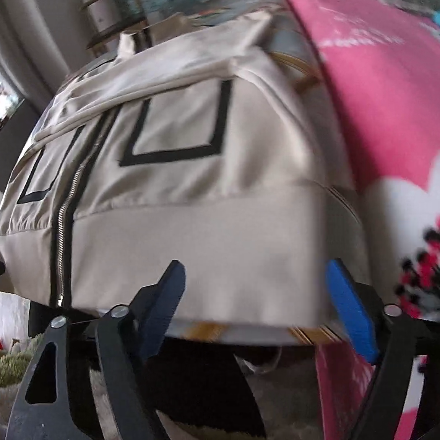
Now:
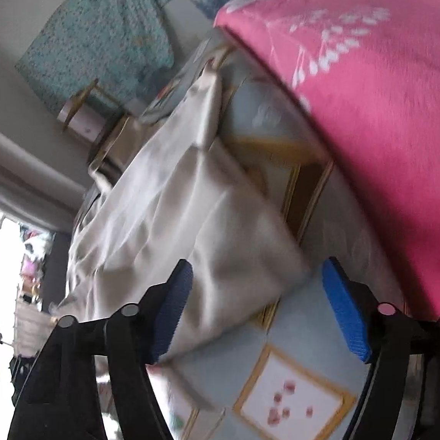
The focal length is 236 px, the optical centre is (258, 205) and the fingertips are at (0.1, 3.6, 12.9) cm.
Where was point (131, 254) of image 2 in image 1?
[147, 93]
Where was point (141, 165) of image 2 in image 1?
[181, 43]
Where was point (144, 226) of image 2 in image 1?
[170, 79]
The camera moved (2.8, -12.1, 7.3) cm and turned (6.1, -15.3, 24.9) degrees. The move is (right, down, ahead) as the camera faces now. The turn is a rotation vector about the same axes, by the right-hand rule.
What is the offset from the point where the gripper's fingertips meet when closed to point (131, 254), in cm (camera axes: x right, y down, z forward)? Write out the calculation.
Same point in image 1: (147, 93)
Lens distortion: too large to triangulate
Estimated depth ≈ 22.7 cm
Right of the camera ≈ -13.9 cm
Down from the camera ≈ 5.4 cm
From the fingertips = (right, down, depth) - fingertips = (-13.9, 5.4, 22.7) - (0.1, 3.6, 12.9) = (-14.0, 1.8, 9.8) cm
Would closing now pinch that exact spot? no
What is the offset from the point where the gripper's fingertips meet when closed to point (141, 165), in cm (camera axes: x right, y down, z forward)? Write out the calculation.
Same point in image 1: (181, 43)
Lens distortion: too large to triangulate
Estimated depth ≈ 30.5 cm
Right of the camera ≈ -16.8 cm
Down from the camera ≈ -5.7 cm
From the fingertips = (right, down, depth) - fingertips = (-16.8, -5.7, 30.5) - (0.1, 3.6, 12.9) = (-16.9, -9.3, 17.6) cm
Would closing now pinch that exact spot? no
